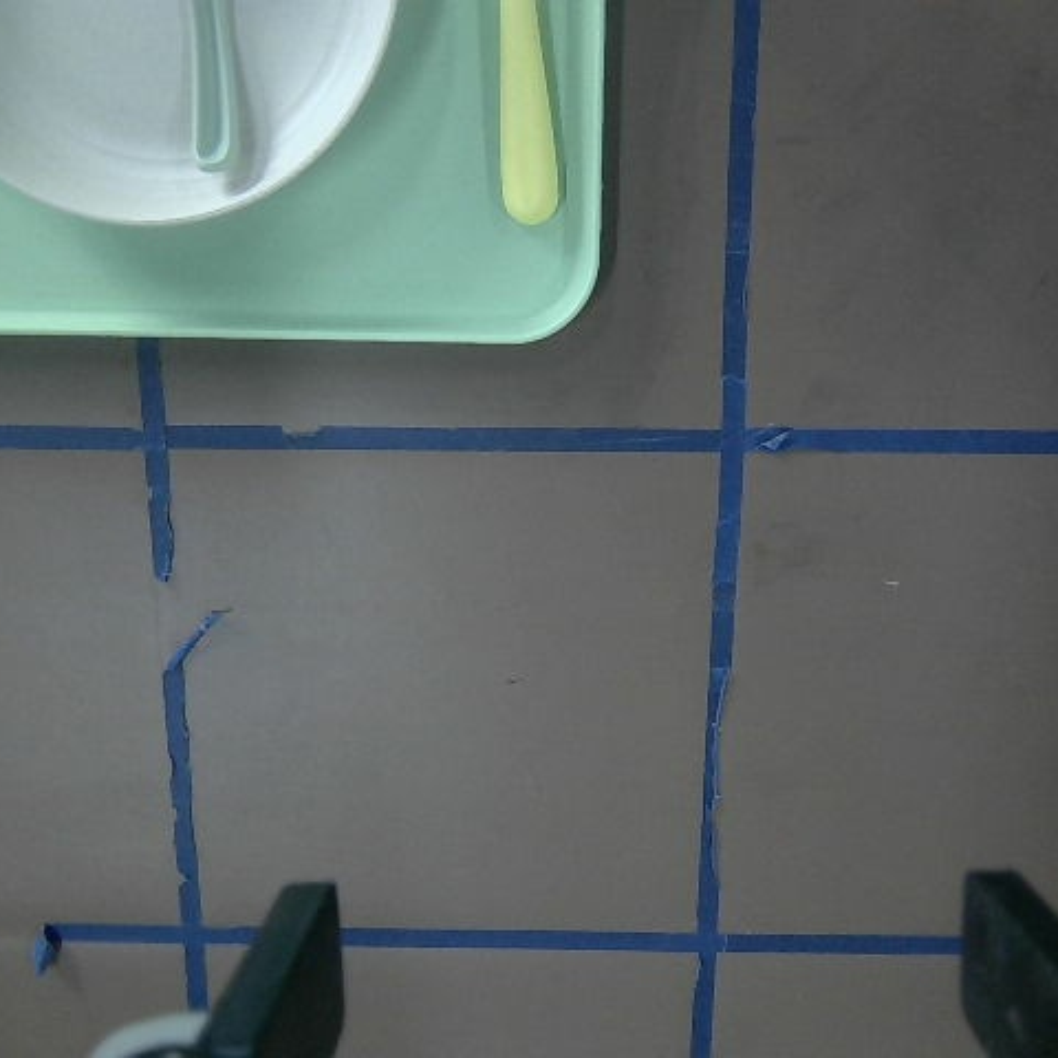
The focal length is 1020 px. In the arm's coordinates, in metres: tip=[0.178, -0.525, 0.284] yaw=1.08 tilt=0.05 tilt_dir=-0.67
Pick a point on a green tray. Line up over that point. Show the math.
Green tray: at (391, 243)
Going straight down, the gripper lands at: (607, 563)
Offset right in the picture ≈ -0.085 m
Offset up in the picture ≈ 0.136 m
Picture right, in the arm's axes = (cos(yaw), sin(yaw)) = (cos(1.08), sin(1.08)) = (0.471, 0.882)
Picture up, in the arm's axes = (-sin(yaw), cos(yaw)) = (-0.882, 0.471)
Move = offset right × picture right + offset up × picture up = -0.085 × (0.471, 0.882) + 0.136 × (-0.882, 0.471) = (-0.160, -0.011) m
Goal = tip + move = (0.178, -0.525) + (-0.160, -0.011) = (0.018, -0.536) m
Distance to move = √((-0.160)² + (-0.011)²) = 0.160 m
Lined up before moving (within 0.02 m)? 0.160 ≥ 0.02, so no
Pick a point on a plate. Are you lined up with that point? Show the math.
Plate: at (67, 93)
Going straight down, the gripper lands at: (607, 563)
Offset right in the picture ≈ -0.208 m
Offset up in the picture ≈ 0.195 m
Picture right, in the arm's axes = (cos(yaw), sin(yaw)) = (cos(1.08), sin(1.08)) = (0.471, 0.882)
Picture up, in the arm's axes = (-sin(yaw), cos(yaw)) = (-0.882, 0.471)
Move = offset right × picture right + offset up × picture up = -0.208 × (0.471, 0.882) + 0.195 × (-0.882, 0.471) = (-0.270, -0.092) m
Goal = tip + move = (0.178, -0.525) + (-0.270, -0.092) = (-0.092, -0.617) m
Distance to move = √((-0.270)² + (-0.092)²) = 0.285 m
Lined up (within 0.02 m)? 0.285 ≥ 0.02, so no
